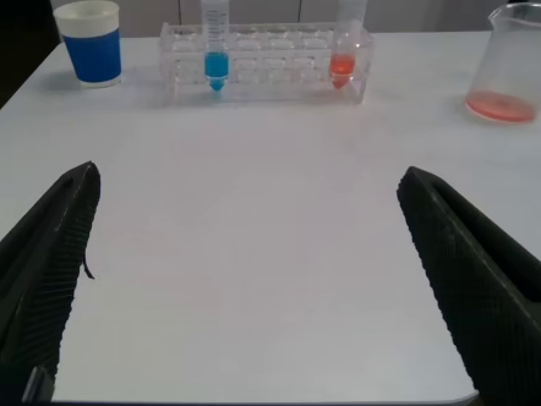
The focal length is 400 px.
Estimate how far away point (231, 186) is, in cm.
35.5
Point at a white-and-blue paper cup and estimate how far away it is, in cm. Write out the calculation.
Position in the image: (94, 64)
Endpoints: (85, 1), (89, 86)
Size in pixels = √((89 − 85)² + (86 − 1)²) = 85 px
True size ≈ 10.7 cm
Depth = focal length × true size / size in pixels = 400 × 10.7 / 85 = 50.4 cm
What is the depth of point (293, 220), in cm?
32.1
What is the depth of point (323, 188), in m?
0.350
